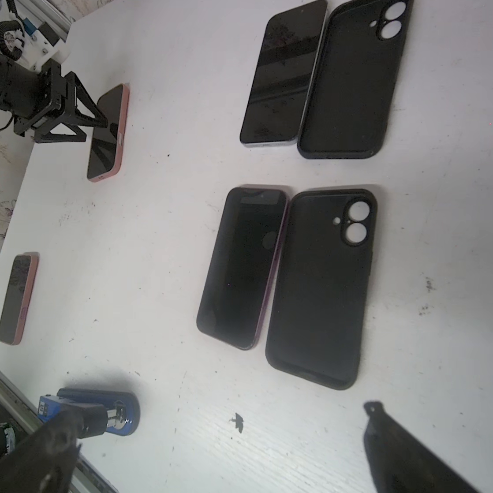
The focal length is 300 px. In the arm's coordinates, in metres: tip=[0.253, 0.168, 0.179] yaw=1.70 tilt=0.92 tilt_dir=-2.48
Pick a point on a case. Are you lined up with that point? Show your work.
Case: at (313, 348)
Going straight down, the gripper lands at: (335, 379)
Offset right in the picture: about -0.014 m
Offset up in the picture: about 0.021 m
Picture right, in the arm's axes = (cos(yaw), sin(yaw)) = (cos(1.70), sin(1.70)) = (-0.129, 0.992)
Picture up, in the arm's axes = (-sin(yaw), cos(yaw)) = (-0.992, -0.129)
Move = offset right * picture right + offset up * picture up = -0.014 * (-0.129, 0.992) + 0.021 * (-0.992, -0.129) = (-0.019, -0.017) m
Target = tip + move = (0.253, 0.168) + (-0.019, -0.017) = (0.234, 0.151) m
Distance to move = sqrt((-0.019)^2 + (-0.017)^2) = 0.025 m
Lined up (within 0.02 m)? 0.025 >= 0.02, so no
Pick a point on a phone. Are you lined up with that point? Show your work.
Phone: at (233, 298)
Going straight down, the gripper lands at: (335, 379)
Offset right in the picture: about -0.086 m
Offset up in the picture: about 0.066 m
Picture right, in the arm's axes = (cos(yaw), sin(yaw)) = (cos(1.70), sin(1.70)) = (-0.129, 0.992)
Picture up, in the arm's axes = (-sin(yaw), cos(yaw)) = (-0.992, -0.129)
Move = offset right * picture right + offset up * picture up = -0.086 * (-0.129, 0.992) + 0.066 * (-0.992, -0.129) = (-0.054, -0.094) m
Target = tip + move = (0.253, 0.168) + (-0.054, -0.094) = (0.199, 0.074) m
Distance to move = sqrt((-0.054)^2 + (-0.094)^2) = 0.108 m
Lined up (within 0.02 m)? 0.108 >= 0.02, so no
